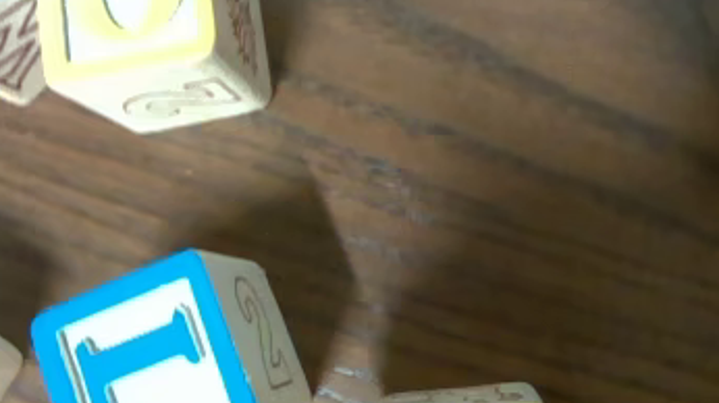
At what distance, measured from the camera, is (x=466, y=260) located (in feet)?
0.420

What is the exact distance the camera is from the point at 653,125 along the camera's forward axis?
4.96 inches

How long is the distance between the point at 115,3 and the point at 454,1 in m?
0.063

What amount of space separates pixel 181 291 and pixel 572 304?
7.0cm

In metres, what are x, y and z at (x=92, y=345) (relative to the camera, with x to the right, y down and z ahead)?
(-0.041, 0.022, 0.106)

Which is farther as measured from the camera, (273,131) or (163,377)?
(273,131)

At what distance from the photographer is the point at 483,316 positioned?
4.95 inches

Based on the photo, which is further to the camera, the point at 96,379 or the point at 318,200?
the point at 318,200

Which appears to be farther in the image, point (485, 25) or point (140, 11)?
point (485, 25)

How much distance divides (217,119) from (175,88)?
20mm

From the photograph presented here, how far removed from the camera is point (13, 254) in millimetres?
145

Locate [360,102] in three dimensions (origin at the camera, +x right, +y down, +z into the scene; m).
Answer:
(0.001, -0.020, 0.137)

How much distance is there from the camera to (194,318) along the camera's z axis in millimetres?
104

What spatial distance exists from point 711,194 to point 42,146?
135mm

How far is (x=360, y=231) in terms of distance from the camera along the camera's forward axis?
13.3cm

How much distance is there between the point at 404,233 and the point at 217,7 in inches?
2.05

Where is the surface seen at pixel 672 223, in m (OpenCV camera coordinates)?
(0.059, 0.004, 0.122)

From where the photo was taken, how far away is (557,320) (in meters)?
0.123

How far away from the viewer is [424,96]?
13.5 centimetres

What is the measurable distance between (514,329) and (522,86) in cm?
4.8

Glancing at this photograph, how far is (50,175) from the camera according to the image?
0.480 ft
